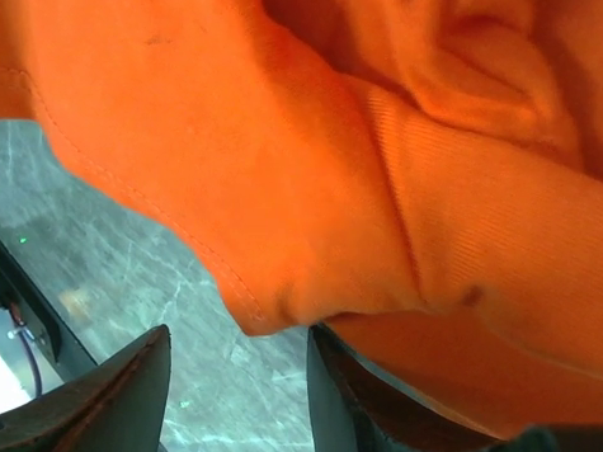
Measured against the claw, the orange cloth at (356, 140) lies right.
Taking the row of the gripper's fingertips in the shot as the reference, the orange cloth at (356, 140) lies above it.
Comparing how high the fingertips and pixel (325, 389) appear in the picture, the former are higher.
